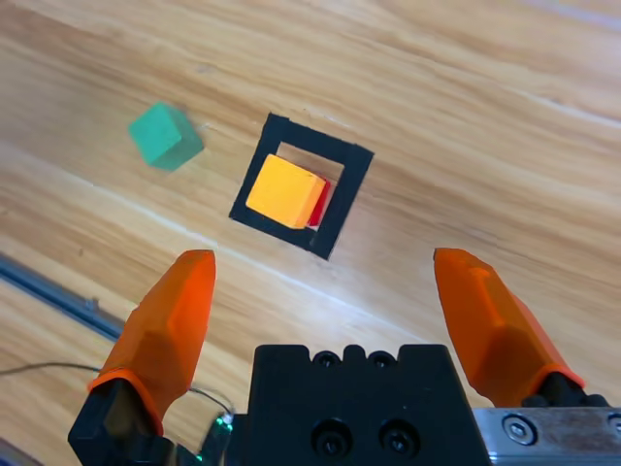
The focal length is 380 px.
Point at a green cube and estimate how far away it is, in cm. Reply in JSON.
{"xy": [161, 135], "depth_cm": 32.4}
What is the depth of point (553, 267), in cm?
30.3
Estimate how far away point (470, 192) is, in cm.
31.4
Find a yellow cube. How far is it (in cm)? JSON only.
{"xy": [284, 191], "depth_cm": 26.3}
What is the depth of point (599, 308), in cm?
29.7
